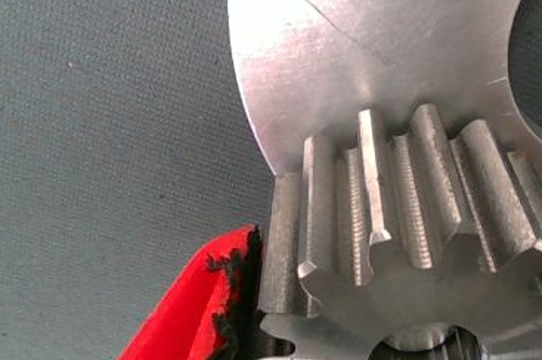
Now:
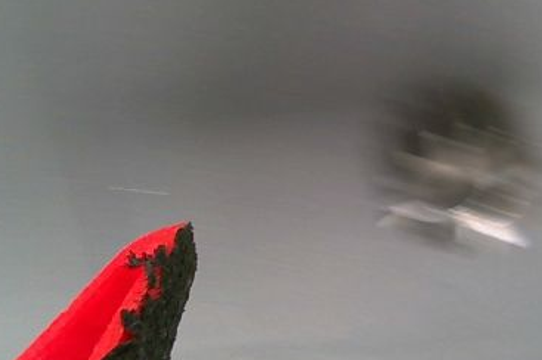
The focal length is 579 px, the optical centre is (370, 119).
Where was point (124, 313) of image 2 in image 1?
on the gripper
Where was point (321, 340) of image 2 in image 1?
out of view
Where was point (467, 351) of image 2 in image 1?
out of view
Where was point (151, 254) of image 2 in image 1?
on the gripper
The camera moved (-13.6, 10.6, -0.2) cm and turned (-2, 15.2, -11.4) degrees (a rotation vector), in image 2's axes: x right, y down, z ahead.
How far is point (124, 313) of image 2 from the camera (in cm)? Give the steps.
Same point in image 1: it moves with the camera, so can't triangulate
Depth ≈ 7.3 cm
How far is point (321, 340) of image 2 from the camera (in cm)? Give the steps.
Same point in image 1: out of view, so can't triangulate
Depth ≈ 21.7 cm
